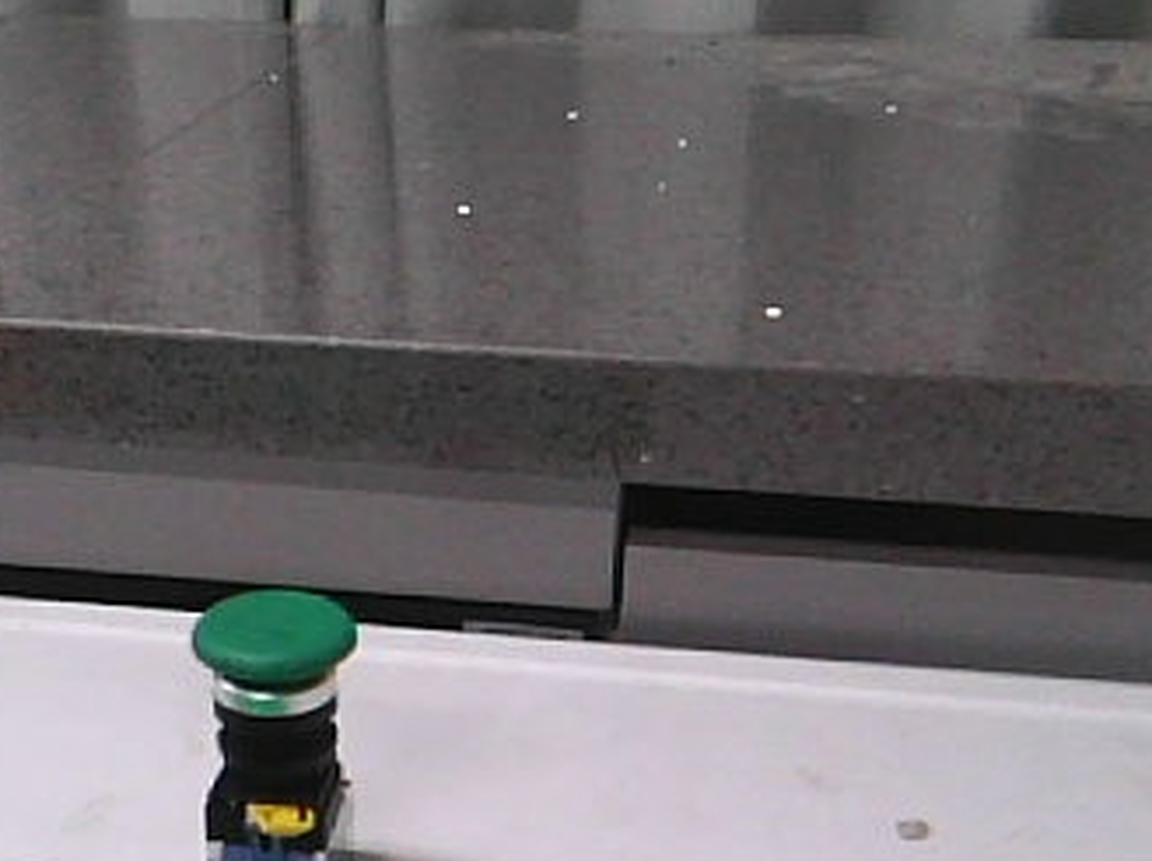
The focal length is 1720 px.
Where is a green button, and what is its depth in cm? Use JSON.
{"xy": [274, 642], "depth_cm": 39.1}
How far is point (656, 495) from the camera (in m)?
0.537
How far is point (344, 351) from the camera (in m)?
0.513
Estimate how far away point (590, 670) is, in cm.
53.7
